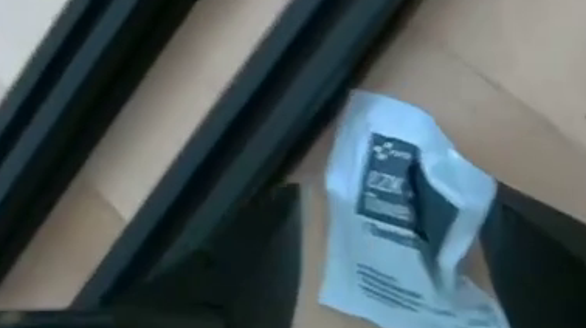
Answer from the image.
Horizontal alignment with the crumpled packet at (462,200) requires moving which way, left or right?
Right.
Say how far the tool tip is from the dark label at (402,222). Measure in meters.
About 0.007m.
